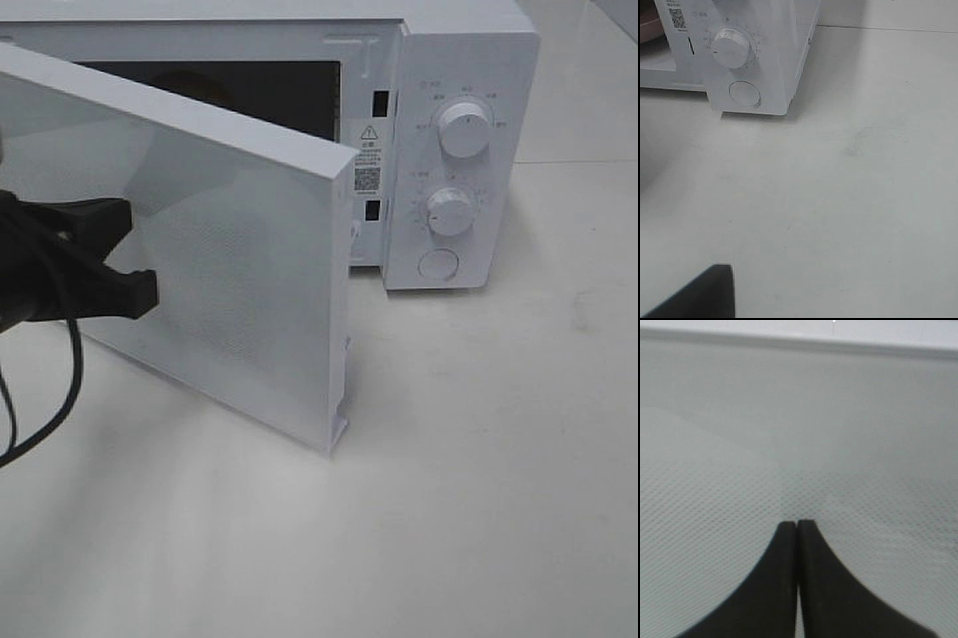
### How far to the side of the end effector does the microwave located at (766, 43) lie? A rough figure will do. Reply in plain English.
Taken left-right from the claw, the microwave located at (766, 43) is located 9 centimeters left.

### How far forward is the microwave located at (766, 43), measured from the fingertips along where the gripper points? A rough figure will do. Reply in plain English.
Depth-wise, along the approach, the microwave located at (766, 43) lies in front of the fingers by 37 centimeters.

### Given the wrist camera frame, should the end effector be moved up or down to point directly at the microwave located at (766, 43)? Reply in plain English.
From the wrist cam's viewpoint, getting the tool on the microwave located at (766, 43) means going up.

